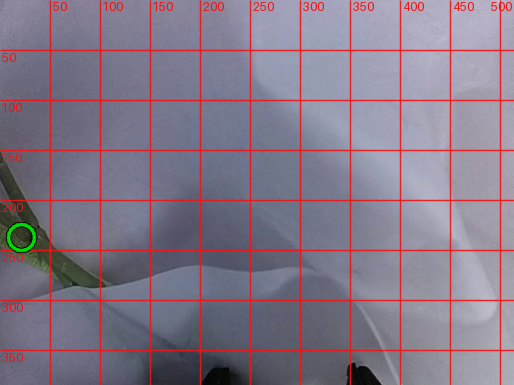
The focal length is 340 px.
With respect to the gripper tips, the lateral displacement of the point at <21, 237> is 87 mm to the left.
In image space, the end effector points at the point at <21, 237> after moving up.
